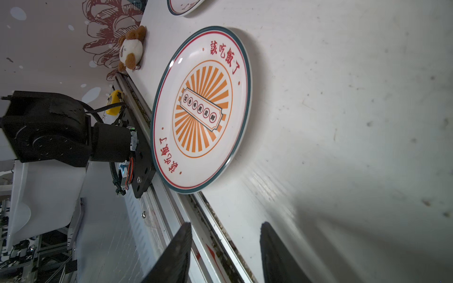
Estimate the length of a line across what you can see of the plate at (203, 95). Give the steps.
True span ≈ 17.0 cm
Edges: (180, 192), (221, 27)
Span in the image = √((221 − 180)² + (192 − 27)²) = 170 px
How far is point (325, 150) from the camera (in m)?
0.106
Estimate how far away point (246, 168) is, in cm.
14.6
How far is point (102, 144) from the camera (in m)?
0.255
